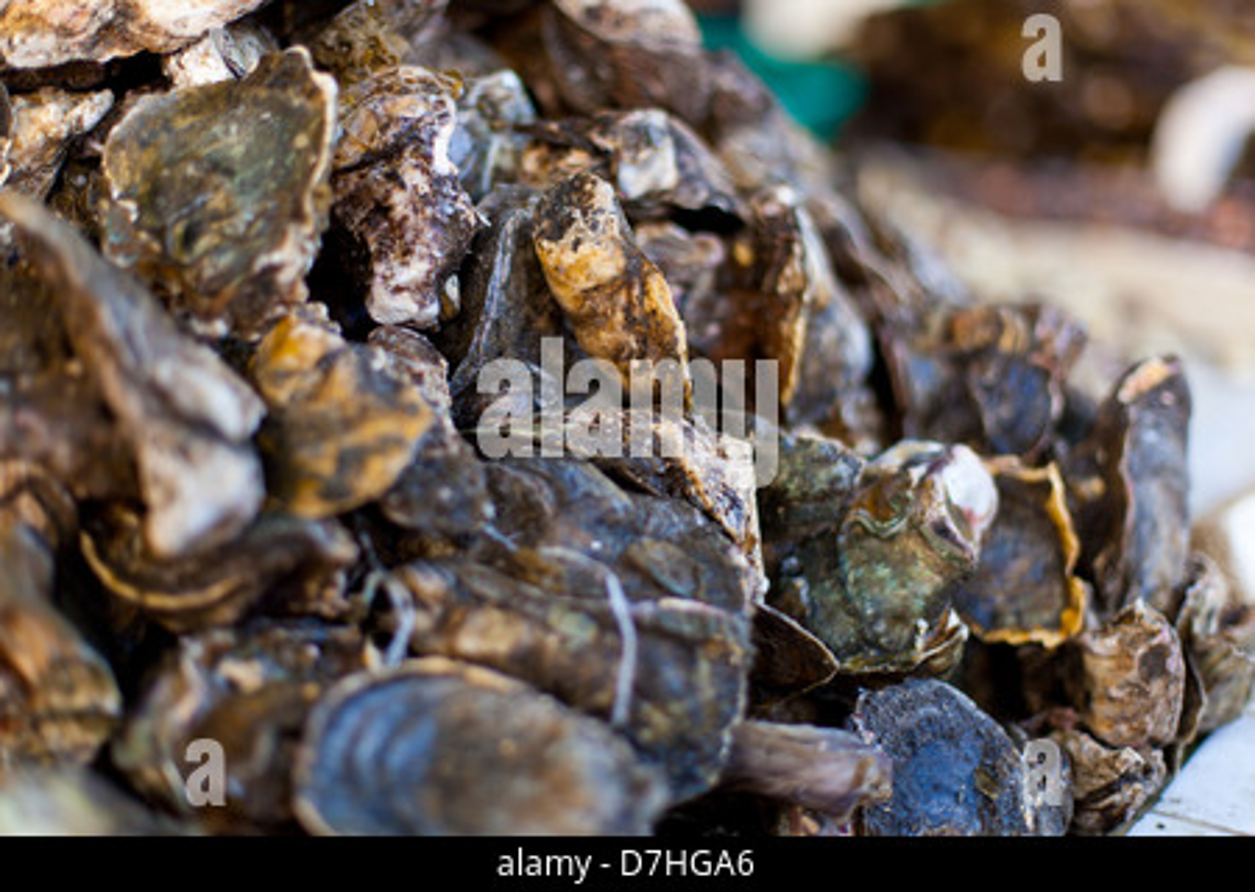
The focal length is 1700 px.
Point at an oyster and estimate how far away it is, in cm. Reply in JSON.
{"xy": [464, 759], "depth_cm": 37.8}
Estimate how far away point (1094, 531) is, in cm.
54.2
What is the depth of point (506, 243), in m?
0.500
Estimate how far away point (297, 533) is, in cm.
39.5
